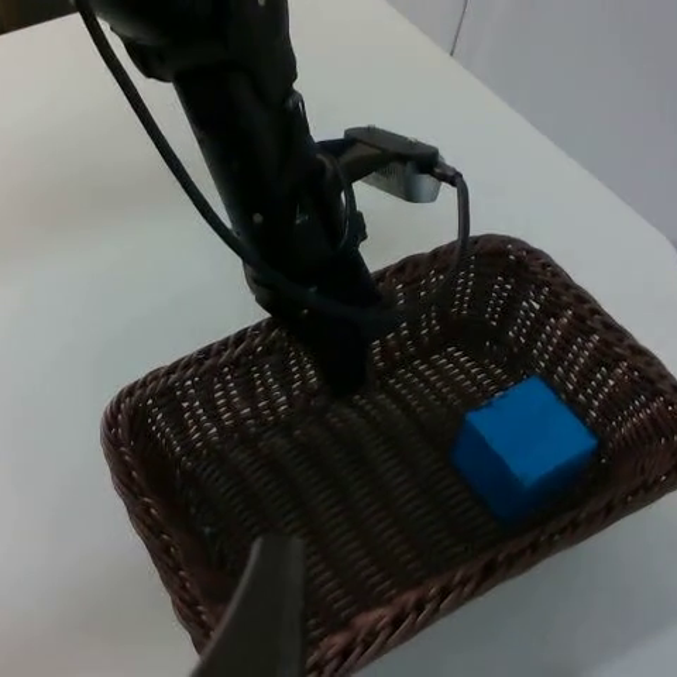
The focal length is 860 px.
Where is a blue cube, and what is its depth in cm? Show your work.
Pixel: (523, 449)
Endpoints: (473, 491), (568, 407)
Size in pixels = sqrt((568 - 473)^2 + (491 - 407)^2) = 127 px
Actual size: about 7.2 cm
Depth = focal length * actual size / size in pixels = 860 * 7.2 / 127 = 48.8 cm
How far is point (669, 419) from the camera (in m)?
0.49
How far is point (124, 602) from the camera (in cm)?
47.4
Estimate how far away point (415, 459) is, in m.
0.52
